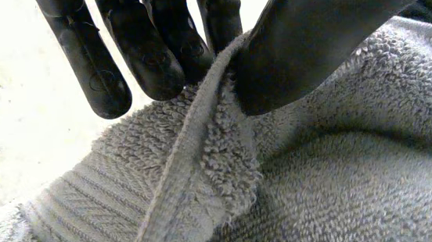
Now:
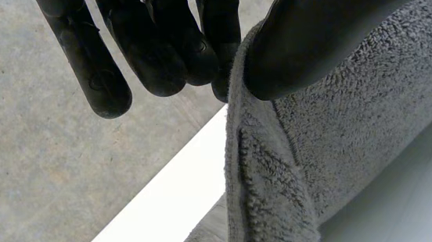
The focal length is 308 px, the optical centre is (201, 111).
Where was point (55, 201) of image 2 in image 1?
out of view
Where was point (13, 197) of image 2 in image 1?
out of view
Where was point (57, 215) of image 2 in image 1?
out of view
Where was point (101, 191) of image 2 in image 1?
out of view
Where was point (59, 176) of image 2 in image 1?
out of view
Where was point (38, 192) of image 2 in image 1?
out of view
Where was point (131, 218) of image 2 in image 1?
out of view
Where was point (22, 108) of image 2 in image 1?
out of view
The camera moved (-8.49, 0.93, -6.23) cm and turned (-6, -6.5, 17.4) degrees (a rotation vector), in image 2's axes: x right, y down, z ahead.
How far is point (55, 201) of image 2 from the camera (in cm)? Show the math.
Match in image 1: out of view, so can't triangulate
Depth ≈ 62.5 cm
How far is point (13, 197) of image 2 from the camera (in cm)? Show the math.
Match in image 1: out of view, so can't triangulate
Depth ≈ 59.1 cm
